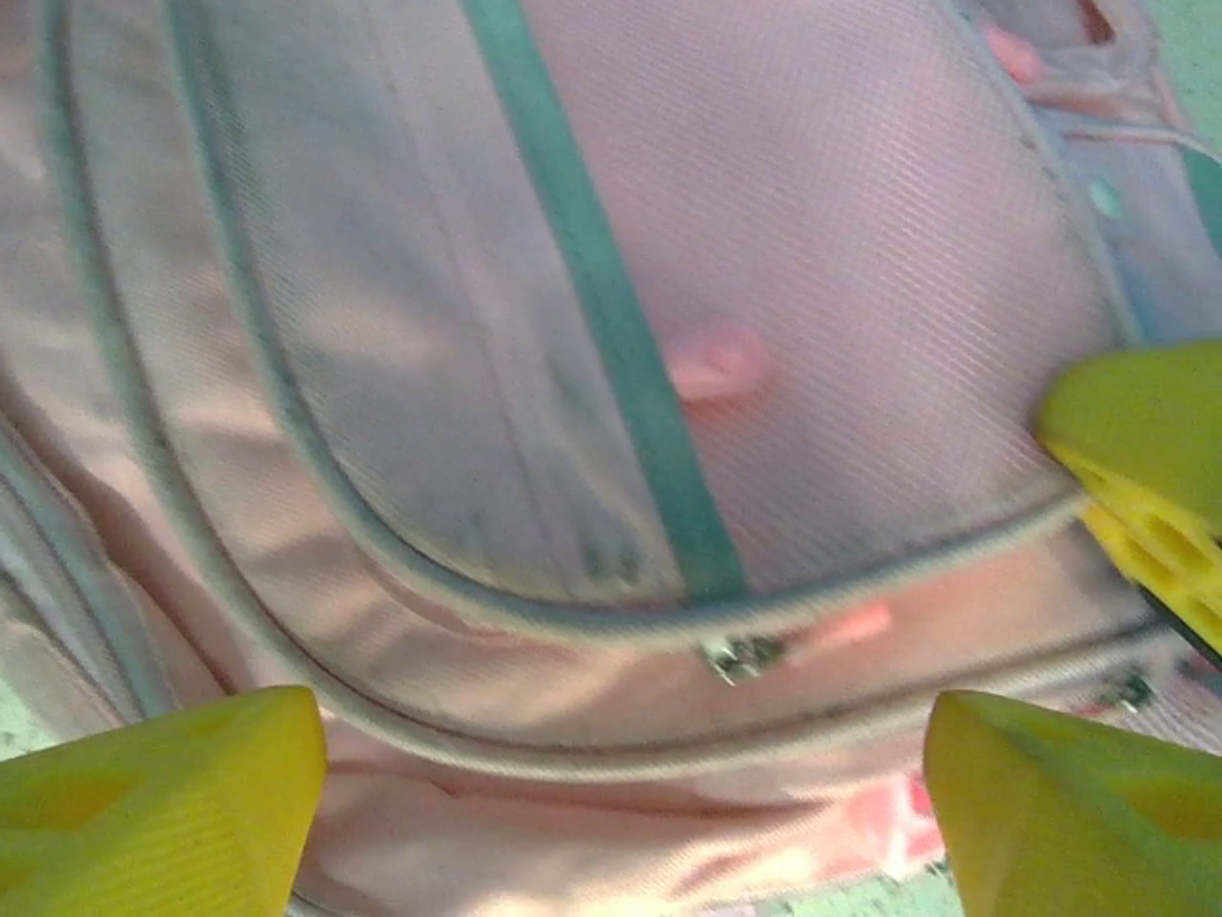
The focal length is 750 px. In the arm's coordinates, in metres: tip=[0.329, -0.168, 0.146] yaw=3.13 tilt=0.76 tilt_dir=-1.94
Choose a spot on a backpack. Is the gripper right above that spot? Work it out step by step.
Backpack: pixel (841, 249)
Spot straight below the gripper: (546, 700)
Error right in the image ≈ 0.046 m
Error up in the image ≈ 0.081 m
Image right, in the arm's axes = (cos(yaw), sin(yaw)) = (cos(3.13), sin(3.13)) = (-1.000, 0.012)
Image up, in the arm's axes = (-sin(yaw), cos(yaw)) = (-0.012, -1.000)
Move = error right × image right + error up × image up = 0.046 × (-1.000, 0.012) + 0.081 × (-0.012, -1.000) = (-0.047, -0.080) m
New position = tip + move = (0.329, -0.168) + (-0.047, -0.080) = (0.282, -0.248) m
Length of the move = √((-0.047)² + (-0.080)²) = 0.093 m
Lined up (within 0.02 m)? 0.093 ≥ 0.02, so no
